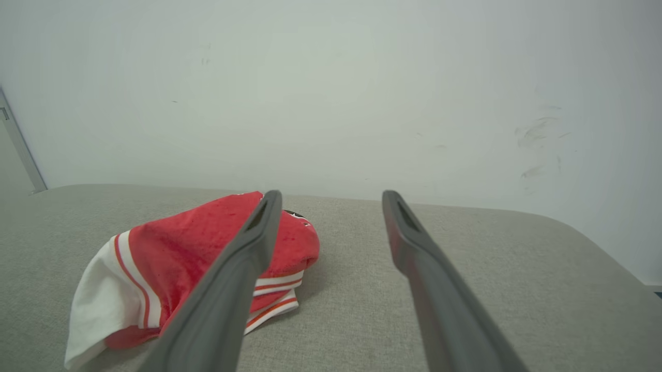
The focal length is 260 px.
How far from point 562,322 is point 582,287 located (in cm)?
7.9

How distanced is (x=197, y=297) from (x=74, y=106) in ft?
3.056

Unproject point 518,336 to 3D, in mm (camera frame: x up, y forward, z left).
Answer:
(-141, 223, -173)

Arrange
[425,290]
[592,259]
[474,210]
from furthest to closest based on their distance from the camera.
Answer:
[474,210]
[592,259]
[425,290]

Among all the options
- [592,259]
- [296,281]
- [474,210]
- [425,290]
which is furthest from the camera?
[474,210]

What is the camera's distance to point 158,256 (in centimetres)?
20.6

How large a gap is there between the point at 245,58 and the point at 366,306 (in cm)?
55.2

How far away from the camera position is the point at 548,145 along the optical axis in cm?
53.7

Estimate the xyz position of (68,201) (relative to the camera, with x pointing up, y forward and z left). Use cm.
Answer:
(-3.7, 46.4, 50.4)

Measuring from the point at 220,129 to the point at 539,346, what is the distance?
0.678 m

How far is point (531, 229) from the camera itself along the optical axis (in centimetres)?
39.1

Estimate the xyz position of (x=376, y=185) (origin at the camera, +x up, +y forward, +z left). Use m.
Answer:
(-0.006, 0.628, -0.114)

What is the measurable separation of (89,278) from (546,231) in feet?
1.869

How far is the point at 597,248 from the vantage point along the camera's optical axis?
1.191 ft

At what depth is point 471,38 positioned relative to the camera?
0.486m

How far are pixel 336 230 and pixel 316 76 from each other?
354 millimetres

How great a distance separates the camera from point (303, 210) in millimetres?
426

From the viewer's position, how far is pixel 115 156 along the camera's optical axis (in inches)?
27.81

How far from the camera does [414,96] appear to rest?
539 millimetres

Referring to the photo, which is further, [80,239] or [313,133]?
[313,133]

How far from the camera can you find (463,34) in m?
0.486

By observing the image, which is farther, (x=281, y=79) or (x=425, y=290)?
(x=281, y=79)

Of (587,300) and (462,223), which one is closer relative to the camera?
(587,300)
